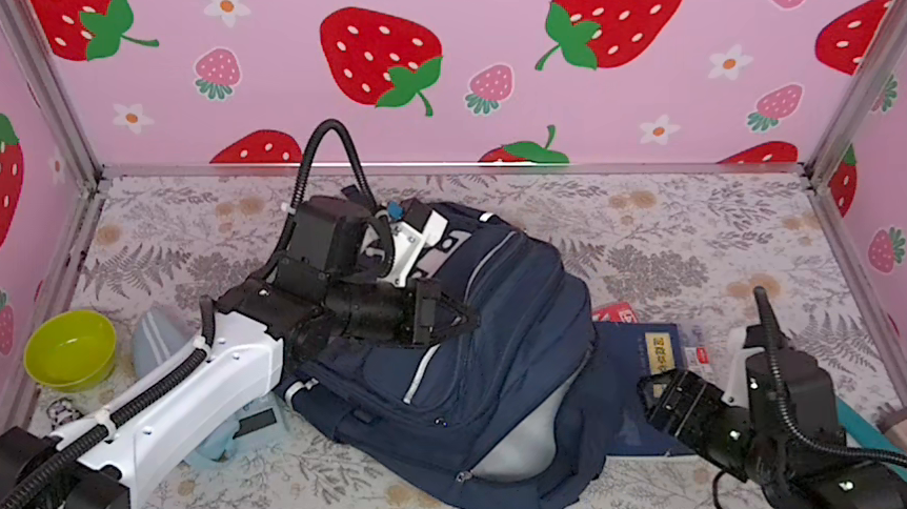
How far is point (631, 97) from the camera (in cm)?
117.8
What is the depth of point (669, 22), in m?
1.084
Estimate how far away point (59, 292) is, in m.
1.137
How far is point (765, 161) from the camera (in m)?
1.287
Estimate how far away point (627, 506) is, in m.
0.894
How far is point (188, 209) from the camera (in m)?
1.195
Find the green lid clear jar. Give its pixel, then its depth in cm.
(71, 358), 100.9 cm
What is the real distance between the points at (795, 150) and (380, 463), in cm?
87.5
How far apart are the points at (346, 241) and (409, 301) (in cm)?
9.0
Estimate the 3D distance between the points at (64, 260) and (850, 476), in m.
1.077
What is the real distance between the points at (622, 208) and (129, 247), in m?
0.753
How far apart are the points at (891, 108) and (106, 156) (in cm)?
120.5
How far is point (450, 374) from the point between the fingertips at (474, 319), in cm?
6.2
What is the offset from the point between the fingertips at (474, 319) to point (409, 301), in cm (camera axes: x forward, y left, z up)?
-8.0, 6.6, 2.5
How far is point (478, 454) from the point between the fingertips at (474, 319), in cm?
14.4
